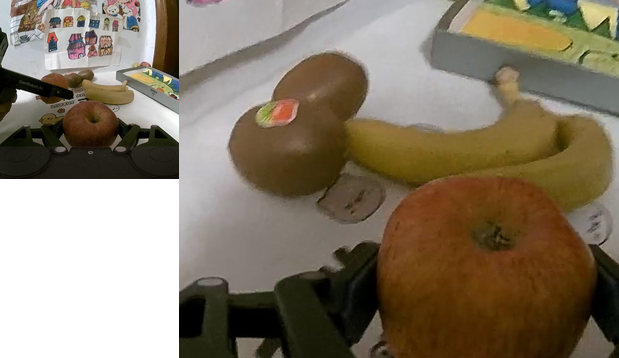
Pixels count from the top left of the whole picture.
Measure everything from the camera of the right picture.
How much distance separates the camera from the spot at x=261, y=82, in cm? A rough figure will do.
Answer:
35 cm
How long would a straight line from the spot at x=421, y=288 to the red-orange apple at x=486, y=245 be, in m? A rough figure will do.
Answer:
0.02 m
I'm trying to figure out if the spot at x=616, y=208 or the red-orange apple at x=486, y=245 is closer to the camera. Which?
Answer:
the red-orange apple at x=486, y=245
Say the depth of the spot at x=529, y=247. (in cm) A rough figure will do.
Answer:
11 cm
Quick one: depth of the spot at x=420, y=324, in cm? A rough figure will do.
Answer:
11 cm
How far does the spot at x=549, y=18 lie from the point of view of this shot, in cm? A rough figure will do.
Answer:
52 cm
